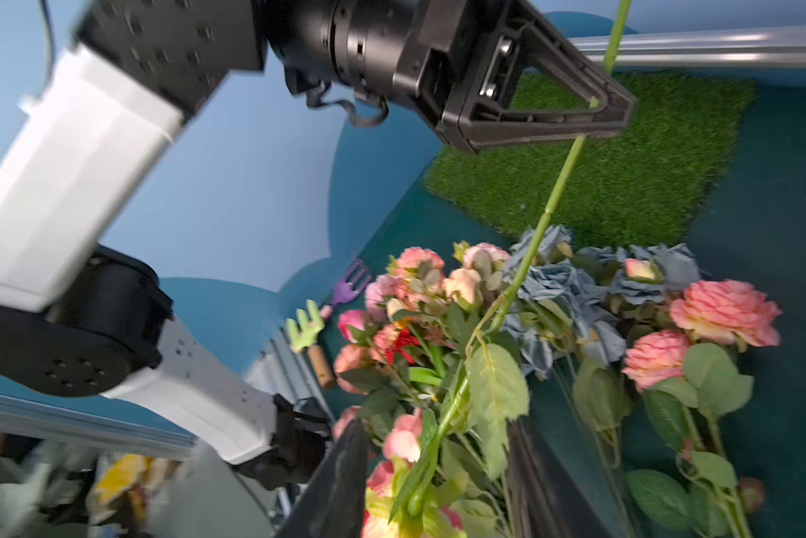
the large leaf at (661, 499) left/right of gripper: Right.
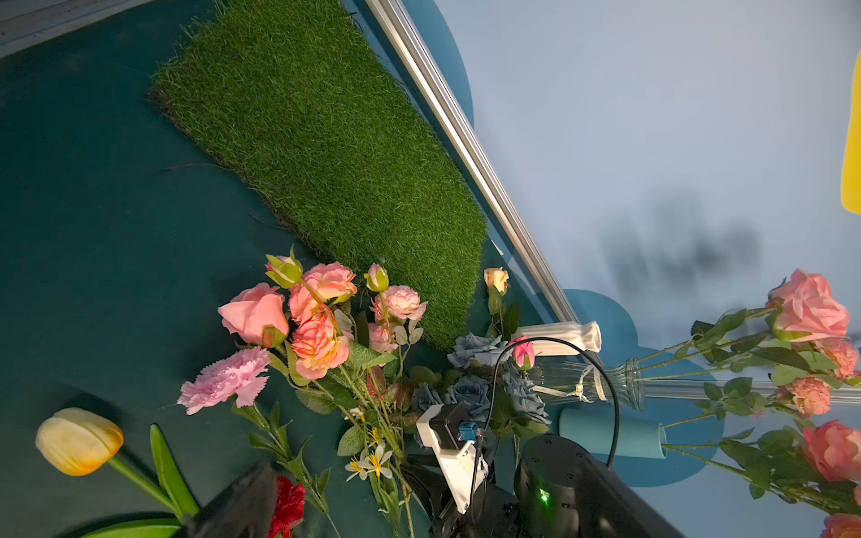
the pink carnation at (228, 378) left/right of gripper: Left.
